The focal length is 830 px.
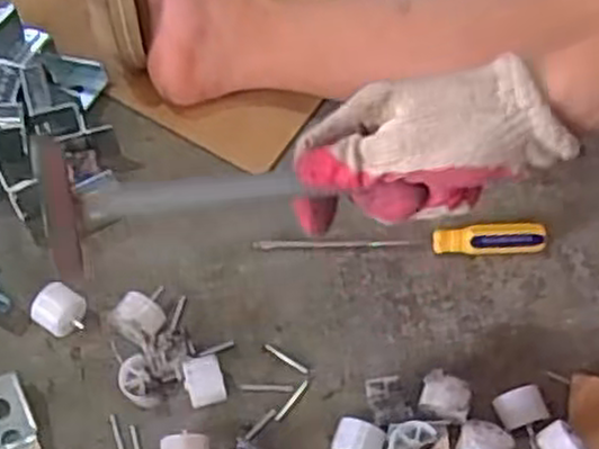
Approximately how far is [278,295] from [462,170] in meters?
0.262

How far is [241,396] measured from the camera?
1.989ft

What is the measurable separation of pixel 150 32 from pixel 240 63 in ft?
0.260

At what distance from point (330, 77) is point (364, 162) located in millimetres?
285

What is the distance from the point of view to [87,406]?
0.597 m

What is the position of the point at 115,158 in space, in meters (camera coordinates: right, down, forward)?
(-0.157, -0.057, 0.708)

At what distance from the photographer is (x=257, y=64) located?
2.303 ft

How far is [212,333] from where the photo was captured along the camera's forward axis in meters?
0.629

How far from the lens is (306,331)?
633mm

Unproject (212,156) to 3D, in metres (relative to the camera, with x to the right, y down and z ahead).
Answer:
(-0.075, -0.057, 0.712)

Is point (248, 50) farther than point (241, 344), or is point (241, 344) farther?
point (248, 50)

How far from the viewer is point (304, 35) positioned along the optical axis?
2.273ft

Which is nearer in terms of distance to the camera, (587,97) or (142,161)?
(587,97)

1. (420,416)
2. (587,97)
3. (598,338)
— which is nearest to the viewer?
(587,97)

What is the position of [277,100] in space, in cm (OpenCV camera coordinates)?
(-1.9, -10.7, 72.6)

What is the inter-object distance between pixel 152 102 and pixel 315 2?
16.5cm

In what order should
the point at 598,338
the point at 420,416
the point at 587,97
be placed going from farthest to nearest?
the point at 598,338, the point at 420,416, the point at 587,97

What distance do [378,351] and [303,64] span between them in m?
0.246

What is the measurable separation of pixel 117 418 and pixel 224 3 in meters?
0.342

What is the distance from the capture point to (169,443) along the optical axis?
0.560 meters

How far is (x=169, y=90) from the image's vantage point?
0.706 meters

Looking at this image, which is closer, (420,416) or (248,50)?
(420,416)

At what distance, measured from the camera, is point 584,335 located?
0.645 metres
